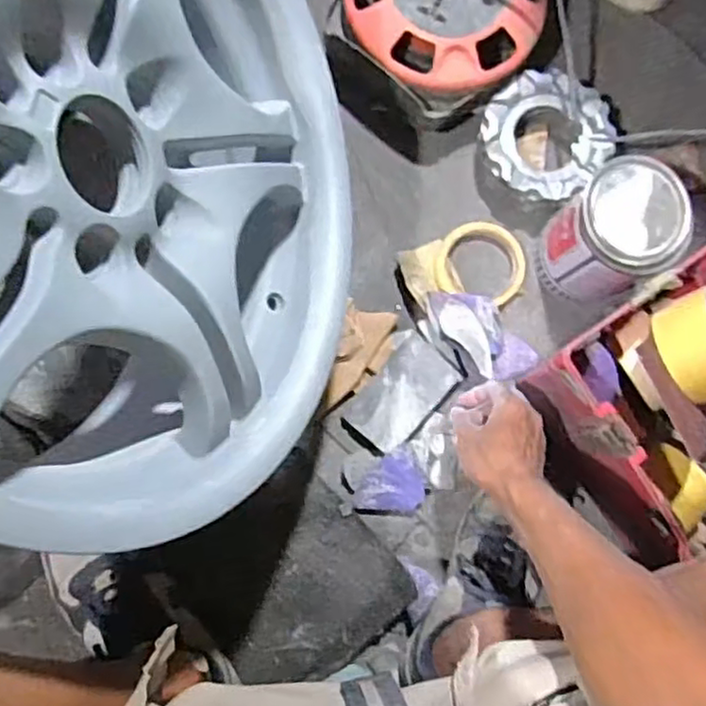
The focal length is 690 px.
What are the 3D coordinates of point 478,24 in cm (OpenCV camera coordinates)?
(11.9, -31.2, 68.1)

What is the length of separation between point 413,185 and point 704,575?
18.55 inches

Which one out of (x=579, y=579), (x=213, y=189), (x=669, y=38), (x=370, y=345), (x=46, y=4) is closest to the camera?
(x=46, y=4)

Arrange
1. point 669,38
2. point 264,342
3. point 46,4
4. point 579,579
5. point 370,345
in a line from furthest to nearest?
point 669,38, point 370,345, point 264,342, point 579,579, point 46,4

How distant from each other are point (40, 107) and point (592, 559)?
42.9 cm

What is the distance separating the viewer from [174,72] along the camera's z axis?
0.471m

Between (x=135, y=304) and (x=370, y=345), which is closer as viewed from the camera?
(x=135, y=304)

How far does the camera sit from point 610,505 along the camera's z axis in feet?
2.312

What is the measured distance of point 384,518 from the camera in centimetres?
69.8

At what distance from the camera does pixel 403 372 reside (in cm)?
69.4

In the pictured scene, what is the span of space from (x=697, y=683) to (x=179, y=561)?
1.433ft

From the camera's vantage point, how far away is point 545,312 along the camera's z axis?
2.430ft

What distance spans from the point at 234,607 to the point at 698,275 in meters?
0.539

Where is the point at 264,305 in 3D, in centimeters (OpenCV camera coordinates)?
(-7.4, -3.9, 58.1)

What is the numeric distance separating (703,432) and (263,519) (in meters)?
0.411

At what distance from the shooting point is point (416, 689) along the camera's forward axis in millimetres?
505

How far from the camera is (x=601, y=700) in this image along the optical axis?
39.6 cm

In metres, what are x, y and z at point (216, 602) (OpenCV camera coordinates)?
(-0.129, 0.237, 0.630)

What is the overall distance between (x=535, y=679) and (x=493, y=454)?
0.178 meters

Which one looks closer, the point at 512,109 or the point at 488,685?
the point at 488,685

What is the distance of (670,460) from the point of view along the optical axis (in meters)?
0.642

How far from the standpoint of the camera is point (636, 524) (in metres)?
0.685

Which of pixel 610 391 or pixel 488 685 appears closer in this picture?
pixel 488 685
